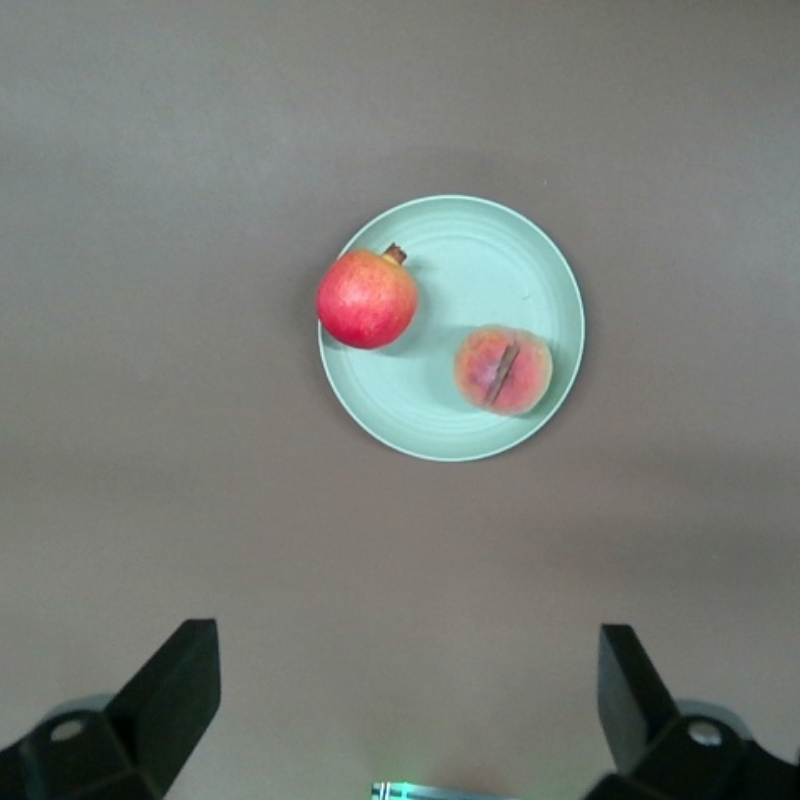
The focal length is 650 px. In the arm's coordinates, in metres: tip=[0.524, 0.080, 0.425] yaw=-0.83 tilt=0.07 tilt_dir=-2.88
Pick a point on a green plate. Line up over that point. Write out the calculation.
Green plate: pixel (484, 265)
Where the gripper would land: (456, 384)
Gap right in the image ~ 0.026 m
Gap up in the image ~ 0.104 m
Image right, in the arm's axes = (cos(yaw), sin(yaw)) = (cos(-0.83), sin(-0.83)) = (0.675, -0.738)
Image up, in the arm's axes = (-sin(yaw), cos(yaw)) = (0.738, 0.675)
Move = gap right * image right + gap up * image up = 0.026 * (0.675, -0.738) + 0.104 * (0.738, 0.675) = (0.094, 0.051) m
Goal = tip + move = (0.524, 0.080) + (0.094, 0.051) = (0.618, 0.131) m
Distance to move = sqrt(0.094**2 + 0.051**2) = 0.107 m
Already lined up (within 0.02 m)? 0.107 >= 0.02, so no
